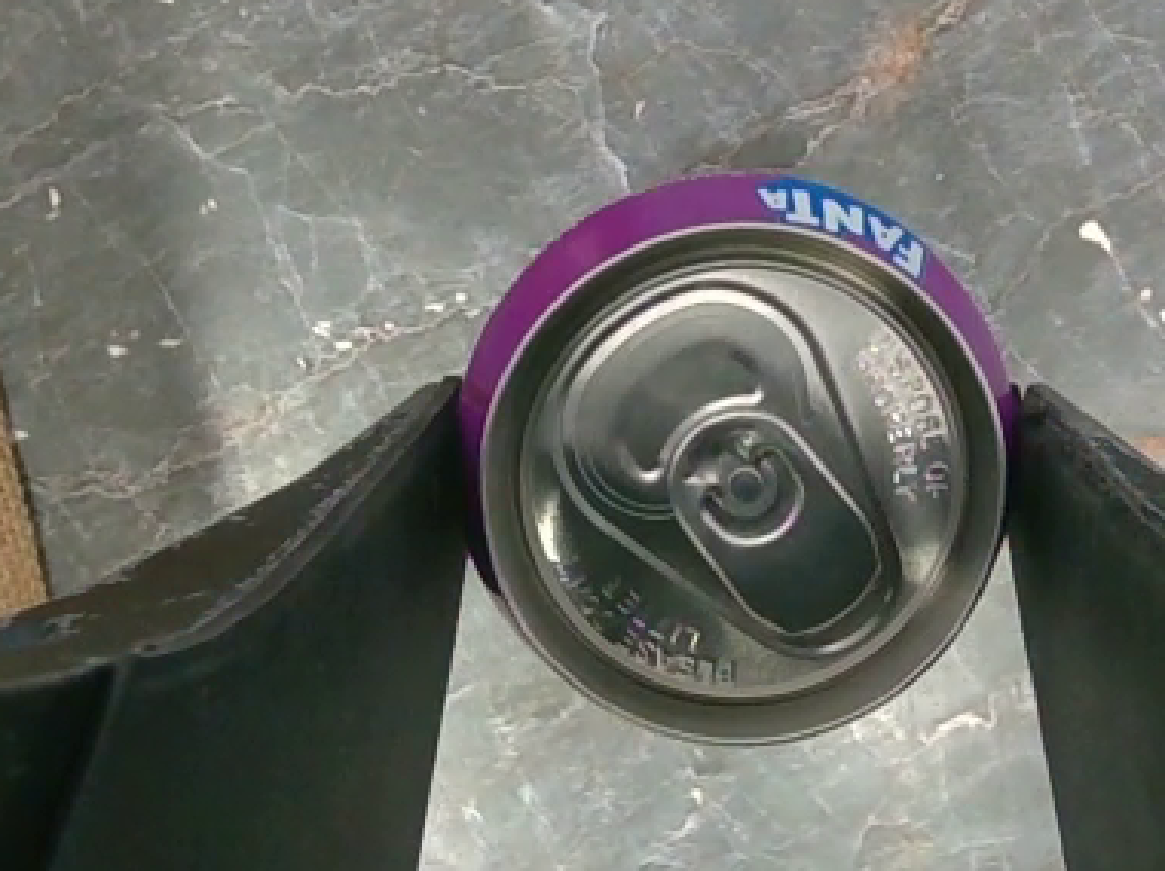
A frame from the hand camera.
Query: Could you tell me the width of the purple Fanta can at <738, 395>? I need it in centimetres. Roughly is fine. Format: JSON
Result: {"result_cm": 6}
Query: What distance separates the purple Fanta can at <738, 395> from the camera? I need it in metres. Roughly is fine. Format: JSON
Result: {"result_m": 0.12}
